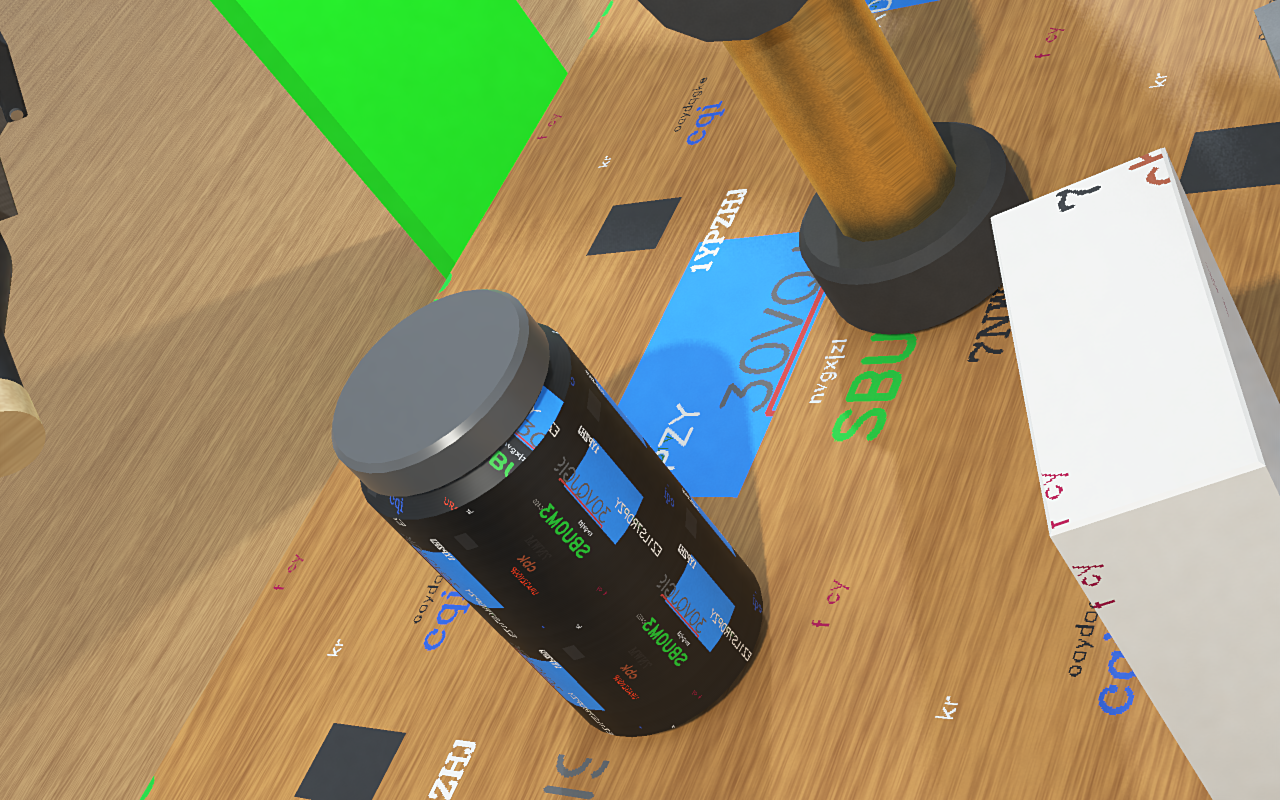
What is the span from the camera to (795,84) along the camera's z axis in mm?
569

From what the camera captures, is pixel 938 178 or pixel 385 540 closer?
pixel 938 178

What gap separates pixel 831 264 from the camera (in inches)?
24.43

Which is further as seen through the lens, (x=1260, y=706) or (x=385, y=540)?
(x=385, y=540)

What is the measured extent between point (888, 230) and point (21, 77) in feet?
11.168

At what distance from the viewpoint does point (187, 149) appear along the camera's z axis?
9.566ft

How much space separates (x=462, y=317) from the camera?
50.9 centimetres

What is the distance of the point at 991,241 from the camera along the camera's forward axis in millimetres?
605

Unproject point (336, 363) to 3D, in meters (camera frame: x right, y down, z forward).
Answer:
(-0.387, -0.046, 2.196)

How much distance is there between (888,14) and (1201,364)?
0.496 metres

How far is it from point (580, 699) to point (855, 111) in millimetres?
215

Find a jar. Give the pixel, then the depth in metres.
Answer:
[548,512], 0.493 metres

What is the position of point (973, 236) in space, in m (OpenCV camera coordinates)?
(0.116, -0.057, 0.600)

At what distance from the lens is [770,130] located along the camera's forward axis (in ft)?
2.506

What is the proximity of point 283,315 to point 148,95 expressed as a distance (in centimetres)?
103.2

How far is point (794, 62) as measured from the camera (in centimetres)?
56.3

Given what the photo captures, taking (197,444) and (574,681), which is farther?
(197,444)

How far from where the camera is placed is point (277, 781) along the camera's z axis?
649 millimetres
